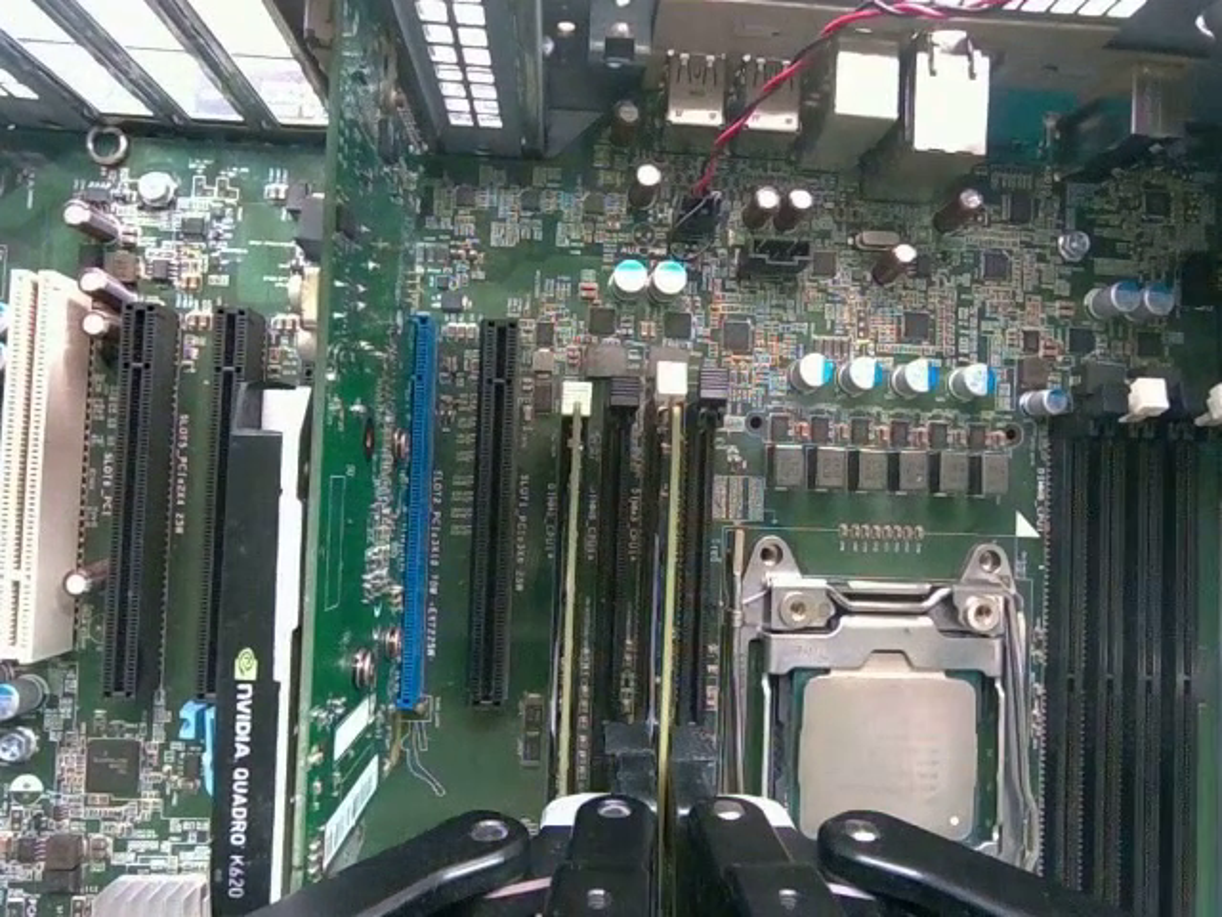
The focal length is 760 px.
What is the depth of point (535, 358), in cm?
18.5
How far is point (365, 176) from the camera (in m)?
0.128
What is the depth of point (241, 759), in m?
0.111
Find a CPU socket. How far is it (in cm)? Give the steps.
Pixel: (883, 679)
Endpoints: (730, 692), (1026, 705)
Apparent size = √((1026 - 730)² + (705 - 692)²) = 296 px
Physical size ≈ 7.5 cm
Distance = focal length × physical size / apparent size = 760 × 7.5 / 296 = 19.3 cm
